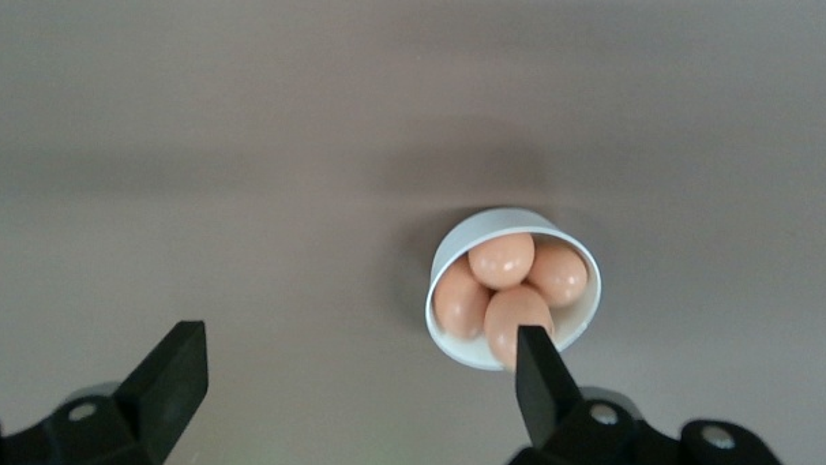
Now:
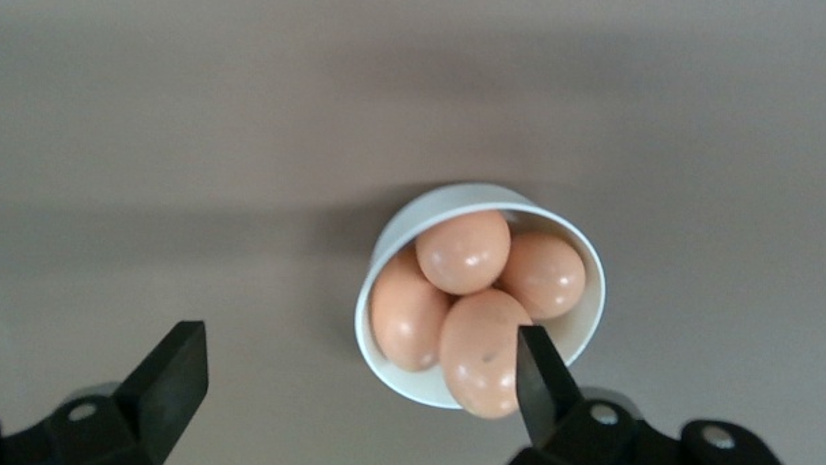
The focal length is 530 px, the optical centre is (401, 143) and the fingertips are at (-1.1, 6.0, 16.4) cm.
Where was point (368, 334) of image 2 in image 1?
[432, 315]
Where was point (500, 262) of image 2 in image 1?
[527, 267]
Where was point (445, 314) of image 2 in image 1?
[488, 301]
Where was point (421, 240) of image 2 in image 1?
[473, 251]
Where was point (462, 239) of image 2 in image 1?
[501, 251]
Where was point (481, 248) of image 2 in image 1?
[514, 258]
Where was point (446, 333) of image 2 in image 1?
[489, 314]
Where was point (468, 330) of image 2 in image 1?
[504, 313]
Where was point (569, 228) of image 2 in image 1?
[577, 245]
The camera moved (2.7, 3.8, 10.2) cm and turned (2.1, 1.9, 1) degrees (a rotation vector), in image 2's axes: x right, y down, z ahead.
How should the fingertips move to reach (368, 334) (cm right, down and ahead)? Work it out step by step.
Same point in image 1: (432, 315)
Lens distortion: small
Without the rotation = (432, 315) rotated by (-2.1, -1.9, -1) degrees = (418, 336)
Disparity in x = 418 - 368 = 50 px
Pixels from centre = 418 - 401 = 17 px
Depth = (focal length · move right - pixels from centre · move ahead) / disparity = (530 · 2.7 - 17 · 10.2) / 50 = (1431 - 173.4) / 50 = 1257.6 / 50 = 25.2 cm
Right of the camera = (x - centre x) · depth / focal length = (368 - 401) · 25.2 / 530 = -1.6 cm
Down from the camera = (y - centre y) · depth / focal length = (334 - 143) · 25.2 / 530 = 9.1 cm
From the fingertips = (right, down, depth) - fingertips = (-1.6, 9.1, 25.2) - (-1.1, 6.0, 16.4) = (-0.5, 3.1, 8.8) cm
Would closing now pinch that exact spot? no
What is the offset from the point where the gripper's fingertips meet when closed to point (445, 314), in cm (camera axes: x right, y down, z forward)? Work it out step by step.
Same point in image 1: (488, 301)
Lens distortion: small
Without the rotation = (488, 301) rotated by (-2.1, -1.9, -1) degrees = (474, 320)
Disparity in x = 474 - 445 = 29 px
Pixels from centre = 474 - 401 = 73 px
Depth = (focal length · move right - pixels from centre · move ahead) / disparity = (530 · 2.7 - 73 · 10.2) / 29 = (1431 - 744.6) / 29 = 686.4 / 29 = 23.7 cm
Right of the camera = (x - centre x) · depth / focal length = (445 - 401) · 23.7 / 530 = 2.0 cm
Down from the camera = (y - centre y) · depth / focal length = (314 - 143) · 23.7 / 530 = 7.6 cm
From the fingertips = (right, down, depth) - fingertips = (2.0, 7.6, 23.7) - (-1.1, 6.0, 16.4) = (3.1, 1.6, 7.3) cm
Would closing now pinch that exact spot? no
